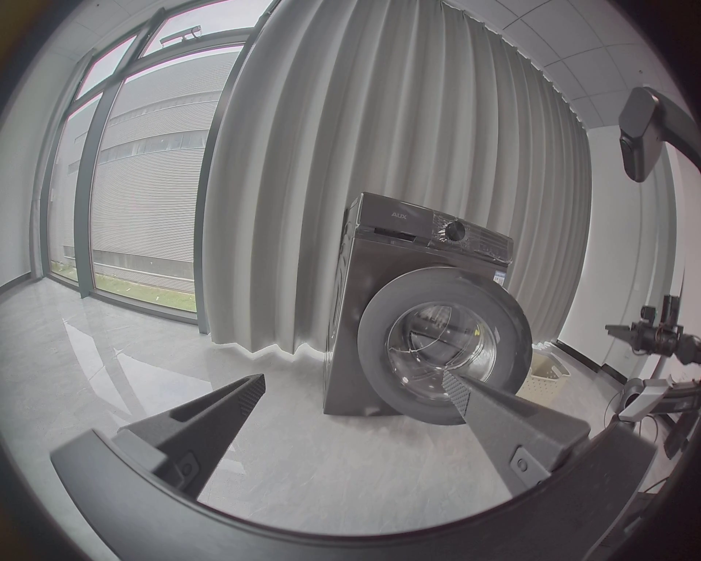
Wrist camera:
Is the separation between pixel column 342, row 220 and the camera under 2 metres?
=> Yes
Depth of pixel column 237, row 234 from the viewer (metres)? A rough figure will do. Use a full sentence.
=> The depth of pixel column 237, row 234 is 0.81 metres.
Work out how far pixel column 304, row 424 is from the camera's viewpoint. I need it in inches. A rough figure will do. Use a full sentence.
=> From the lens, pixel column 304, row 424 is about 24 inches away.
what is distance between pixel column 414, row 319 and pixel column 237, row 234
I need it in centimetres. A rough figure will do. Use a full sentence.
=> A string stretched from pixel column 414, row 319 to pixel column 237, row 234 would measure 85 centimetres.
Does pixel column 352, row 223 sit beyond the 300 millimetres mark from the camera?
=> Yes
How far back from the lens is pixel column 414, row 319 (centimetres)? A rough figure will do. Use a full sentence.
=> Along the camera's viewing axis, pixel column 414, row 319 is 60 centimetres out.
